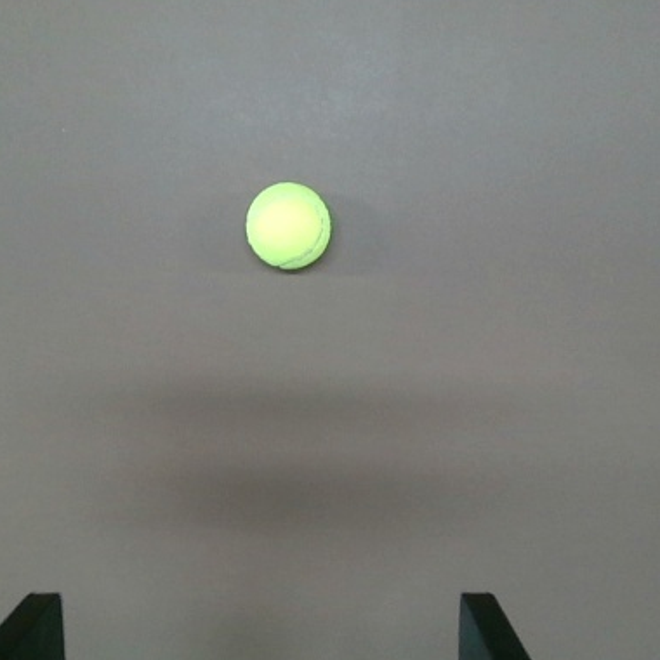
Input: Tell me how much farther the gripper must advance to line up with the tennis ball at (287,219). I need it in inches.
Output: approximately 14.0 in
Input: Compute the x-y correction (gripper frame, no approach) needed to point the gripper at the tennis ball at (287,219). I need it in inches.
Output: left 0.2 in and up 5.1 in
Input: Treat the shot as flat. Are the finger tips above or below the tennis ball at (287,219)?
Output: below
